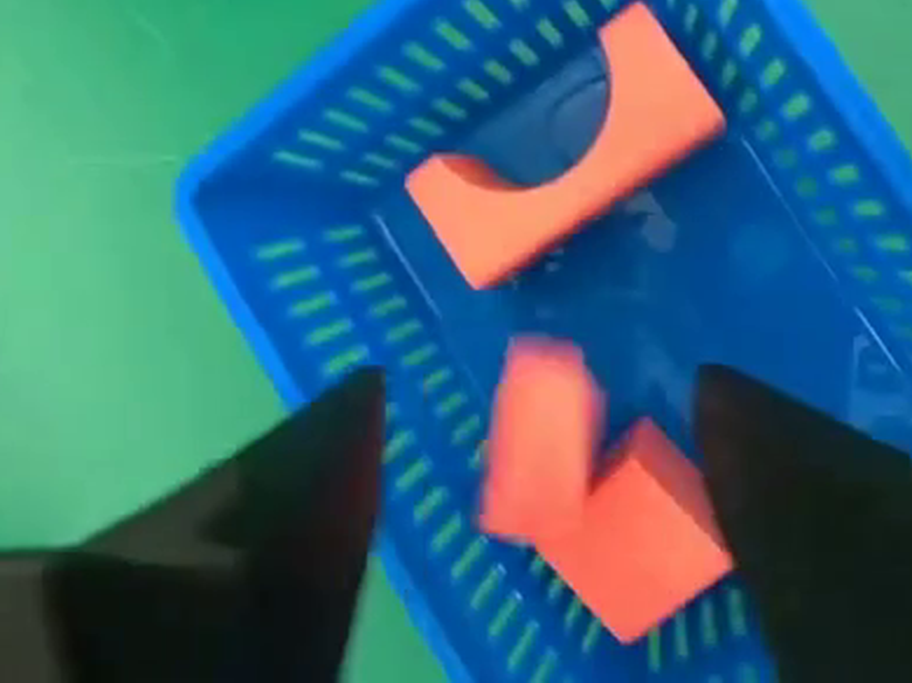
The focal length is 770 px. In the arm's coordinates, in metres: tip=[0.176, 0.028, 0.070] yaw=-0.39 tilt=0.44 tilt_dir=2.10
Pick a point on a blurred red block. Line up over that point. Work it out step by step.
Blurred red block: at (536, 447)
Spot straight below the gripper: (620, 315)
Gap right in the image ≈ -0.010 m
Gap up in the image ≈ -0.020 m
Image right, in the arm's axes = (cos(yaw), sin(yaw)) = (cos(-0.39), sin(-0.39)) = (0.925, -0.380)
Image up, in the arm's axes = (-sin(yaw), cos(yaw)) = (0.380, 0.925)
Move = gap right * image right + gap up * image up = -0.010 * (0.925, -0.380) + (-0.020) * (0.380, 0.925) = (-0.017, -0.015) m
Goal = tip + move = (0.176, 0.028) + (-0.017, -0.015) = (0.159, 0.013) m
Distance to move = sqrt((-0.017)^2 + (-0.015)^2) = 0.023 m
Lined up before moving (within 0.02 m)? 0.023 >= 0.02, so no
